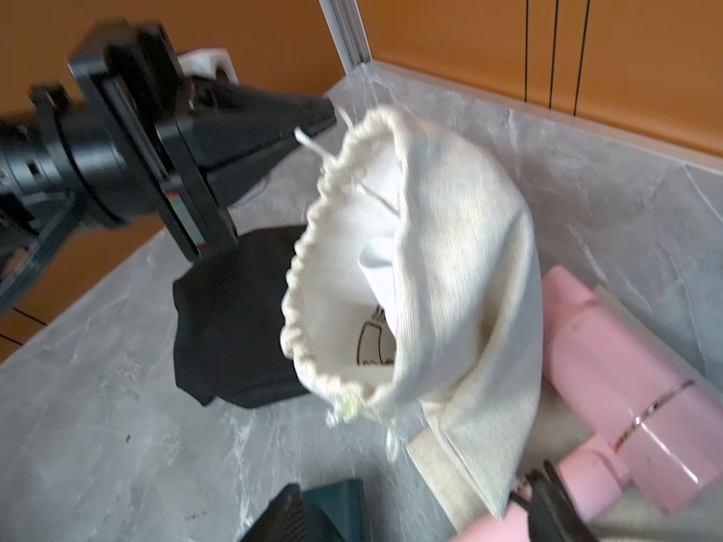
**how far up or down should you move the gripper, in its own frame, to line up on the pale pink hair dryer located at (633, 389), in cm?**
Go 6.5 centimeters down.

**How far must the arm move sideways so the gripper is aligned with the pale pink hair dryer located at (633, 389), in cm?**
My estimate is 12.8 centimeters right.

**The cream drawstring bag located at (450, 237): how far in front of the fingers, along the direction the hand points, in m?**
Looks like 0.098 meters.

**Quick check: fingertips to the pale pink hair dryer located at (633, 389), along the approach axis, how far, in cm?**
I'd say 11.6 centimeters.

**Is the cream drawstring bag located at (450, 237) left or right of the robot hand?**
Should be right.

